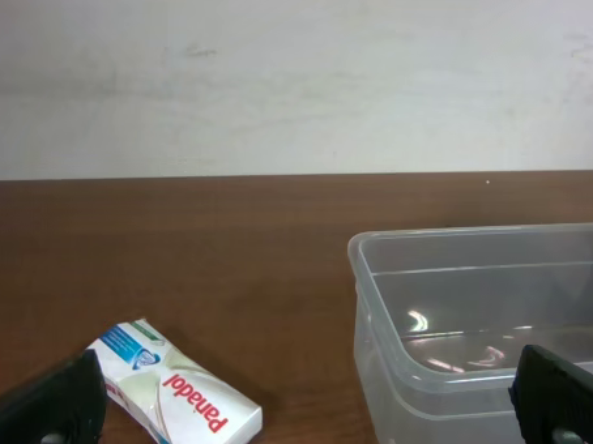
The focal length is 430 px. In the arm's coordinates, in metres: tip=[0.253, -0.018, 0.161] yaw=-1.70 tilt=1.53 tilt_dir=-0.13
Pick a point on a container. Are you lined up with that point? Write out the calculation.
Container: pixel (473, 291)
Spot straight below the gripper: below the picture
Gap right in the picture ≈ 0.131 m
Gap up in the picture ≈ 0.194 m
Picture right, in the arm's axes = (cos(yaw), sin(yaw)) = (cos(-1.70), sin(-1.70)) = (-0.129, -0.992)
Picture up, in the arm's axes = (-sin(yaw), cos(yaw)) = (0.992, -0.129)
Move = gap right × picture right + gap up × picture up = 0.131 × (-0.129, -0.992) + 0.194 × (0.992, -0.129) = (0.176, -0.155) m
New position = tip + move = (0.253, -0.018) + (0.176, -0.155) = (0.429, -0.173) m
Length of the move = √(0.176² + (-0.155)²) = 0.235 m
Lined up (within 0.02 m)? 0.235 ≥ 0.02, so no
